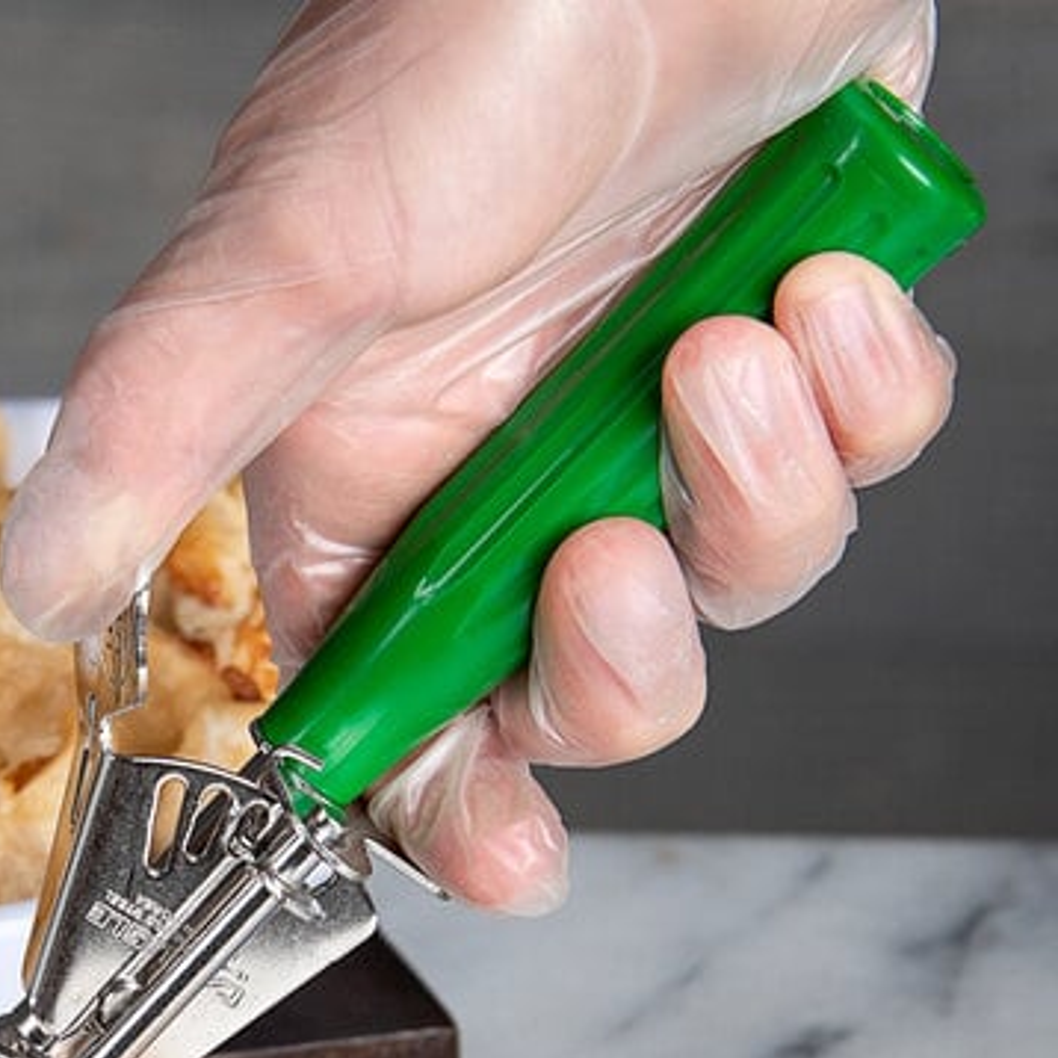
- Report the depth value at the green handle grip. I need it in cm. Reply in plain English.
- It's about 58.7 centimeters away.
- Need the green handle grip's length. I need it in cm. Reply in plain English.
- It's about 12.1 centimeters long.
